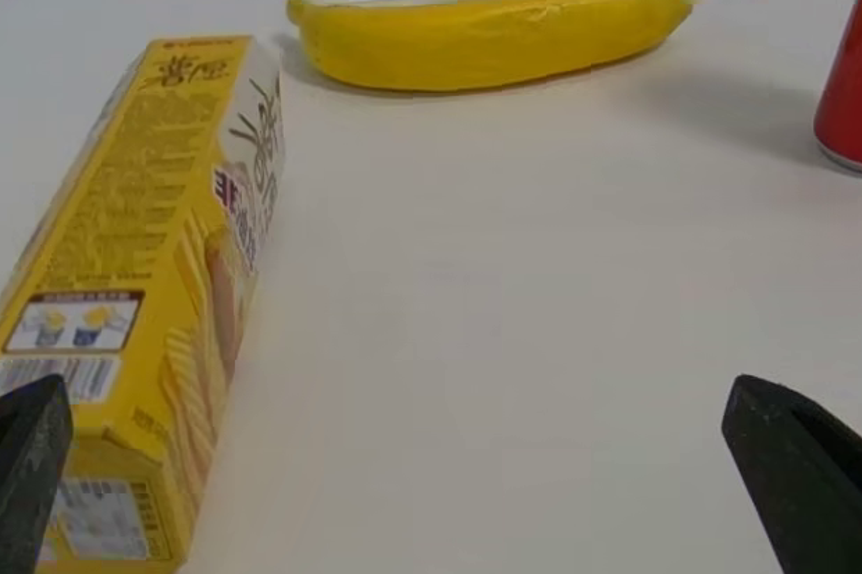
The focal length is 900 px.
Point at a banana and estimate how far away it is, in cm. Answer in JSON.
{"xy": [492, 32], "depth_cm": 40.4}
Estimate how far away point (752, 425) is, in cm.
11.7
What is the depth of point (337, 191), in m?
0.376
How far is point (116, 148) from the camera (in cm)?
29.0
